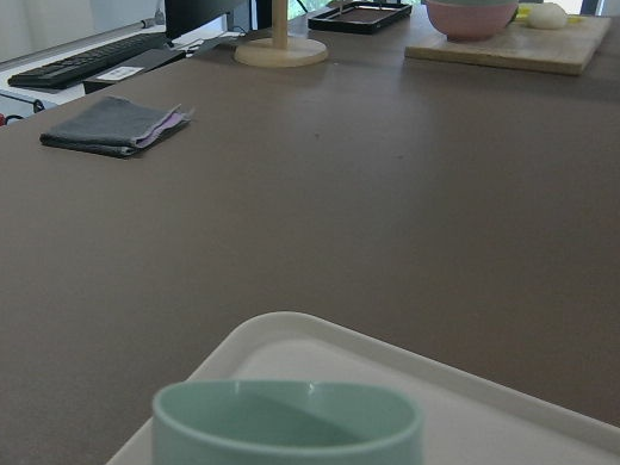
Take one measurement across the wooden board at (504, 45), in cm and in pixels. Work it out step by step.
Physical size ≈ 26.1 cm
Opposite edges: (408, 45), (597, 45)
Size in the image = 597 − 408 = 189 px
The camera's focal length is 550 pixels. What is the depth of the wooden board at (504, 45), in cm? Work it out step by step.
Distance = focal length × physical size / size in the image = 550 × 26.1 / 189 = 76.0 cm
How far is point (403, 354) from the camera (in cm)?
28.6
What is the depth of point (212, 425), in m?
0.18
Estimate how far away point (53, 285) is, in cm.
37.4
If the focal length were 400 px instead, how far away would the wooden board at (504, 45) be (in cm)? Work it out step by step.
Distance = focal length × physical size / size in the image = 400 × 26.1 / 189 = 55.2 cm
